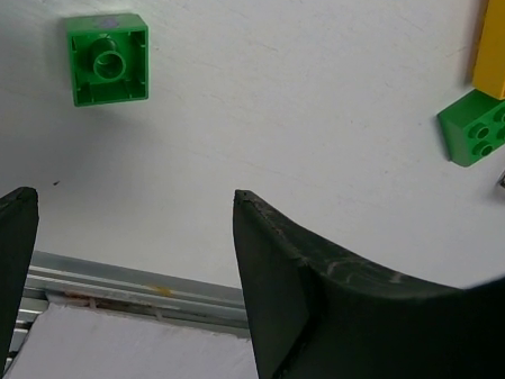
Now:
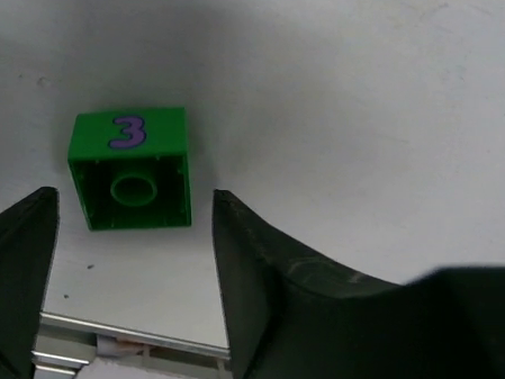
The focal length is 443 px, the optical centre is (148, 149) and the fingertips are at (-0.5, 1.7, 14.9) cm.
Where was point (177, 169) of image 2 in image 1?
[141, 45]
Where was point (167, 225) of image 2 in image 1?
[131, 98]
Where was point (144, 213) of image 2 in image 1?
[115, 87]
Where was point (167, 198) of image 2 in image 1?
[132, 73]
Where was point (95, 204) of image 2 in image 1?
[79, 83]
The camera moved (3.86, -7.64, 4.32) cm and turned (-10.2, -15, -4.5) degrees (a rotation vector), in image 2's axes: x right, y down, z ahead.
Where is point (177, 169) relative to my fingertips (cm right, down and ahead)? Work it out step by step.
Same point in image 1: (141, 45)
Lens distortion: small
Corrected for the turn = (141, 45) rotated by (10.2, 15, 4.5) degrees = (275, -44)
Shift in y = -44 - 169 = -213 px
Pixels from centre = -44 - 149 = -193 px
Depth = (focal length * move down - pixels from centre * move ahead) / shift = (443 * (-7.64) - (-193) * 4.32) / (-213) = (-3384.52 - (-833.76)) / (-213) = -2550.76 / (-213) = 12.0 cm
Right of the camera = (x - centre x) * depth / focal length = (177 - 148) * 12.0 / 443 = 0.8 cm
Down from the camera = (y - centre y) * depth / focal length = (169 - 149) * 12.0 / 443 = 0.5 cm
Offset = (right, down, depth) - fingertips = (0.8, 0.5, 12.0) - (-0.5, 1.7, 14.9) = (1.3, -1.2, -2.9) cm
Between the fingers? no
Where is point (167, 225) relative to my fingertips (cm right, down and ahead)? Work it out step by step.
Same point in image 1: (131, 98)
Lens distortion: small
Corrected for the turn = (131, 98) rotated by (10.2, 15, 4.5) degrees = (258, 16)
Shift in y = 16 - 225 = -209 px
Pixels from centre = 16 - 149 = -133 px
Depth = (focal length * move down - pixels from centre * move ahead) / shift = (443 * (-7.64) - (-133) * 4.32) / (-209) = (-3384.52 - (-574.56)) / (-209) = -2809.96 / (-209) = 13.4 cm
Right of the camera = (x - centre x) * depth / focal length = (167 - 148) * 13.4 / 443 = 0.6 cm
Down from the camera = (y - centre y) * depth / focal length = (225 - 149) * 13.4 / 443 = 2.3 cm
Offset = (right, down, depth) - fingertips = (0.6, 2.3, 13.4) - (-0.5, 1.7, 14.9) = (1.1, 0.6, -1.5) cm
Between the fingers? yes
